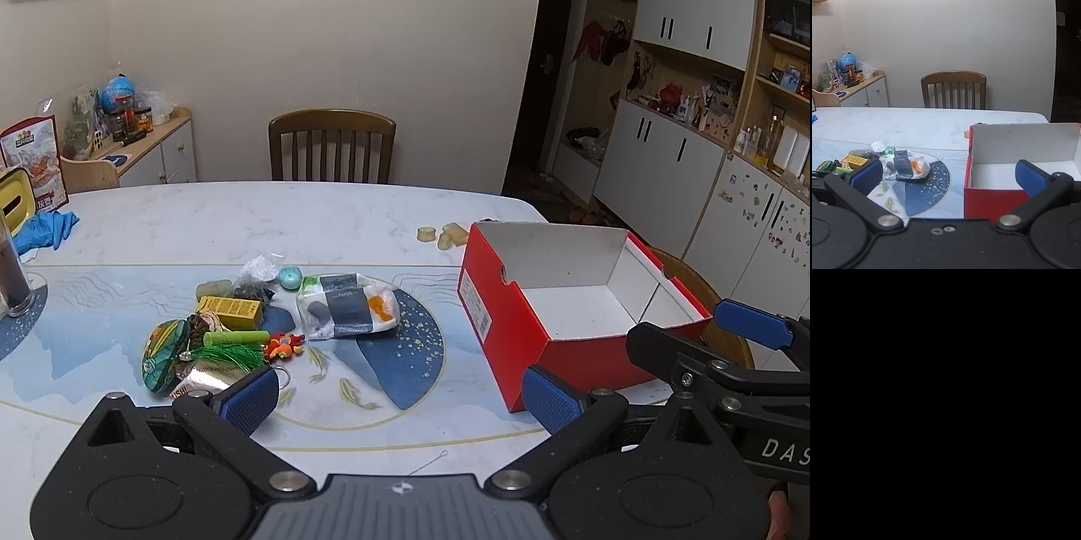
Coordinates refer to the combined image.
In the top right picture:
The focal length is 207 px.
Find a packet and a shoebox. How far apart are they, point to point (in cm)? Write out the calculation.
Packet: at (906, 167), depth ≈ 47.1 cm
Shoebox: at (1021, 145), depth ≈ 48.0 cm
Offset in the image plane ≈ 28.3 cm
Depth offset = 48.0 - 47.1 = 0.9 cm
Distance = √(offset in the image plane² + depth offset²) = √(28.3² + 0.9²) = 28.3 cm
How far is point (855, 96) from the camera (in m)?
1.170
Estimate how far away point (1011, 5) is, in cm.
124.6
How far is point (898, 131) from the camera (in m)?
0.714
